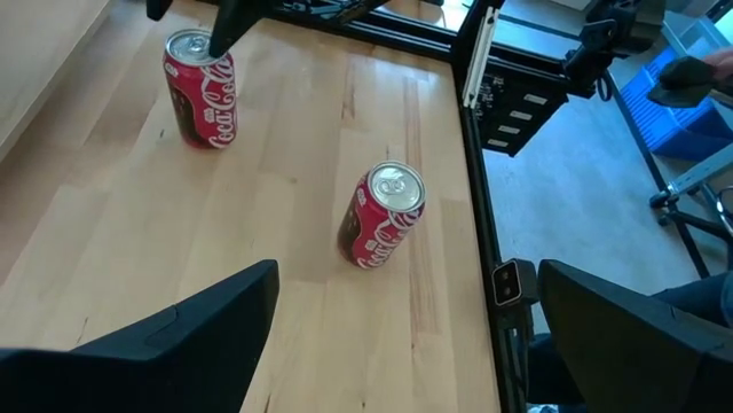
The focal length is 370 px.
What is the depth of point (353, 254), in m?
0.393
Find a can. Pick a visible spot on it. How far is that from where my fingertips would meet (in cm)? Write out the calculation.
Where the fingertips would meet: at (404, 275), depth ≈ 11.0 cm
Can: at (199, 75), depth ≈ 34.6 cm
Ahead = object depth - fingertip depth = 34.6 - 11.0 = 23.6 cm
Right of the fingertips ≈ -17.0 cm
Down from the fingertips ≈ -14.6 cm
Total distance = sqrt(ahead^2 + right^2 + down^2) = sqrt(23.6^2 + (-17.0)^2 + (-14.6)^2) = 32.5 cm
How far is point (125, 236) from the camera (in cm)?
36.8
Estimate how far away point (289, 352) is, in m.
0.355
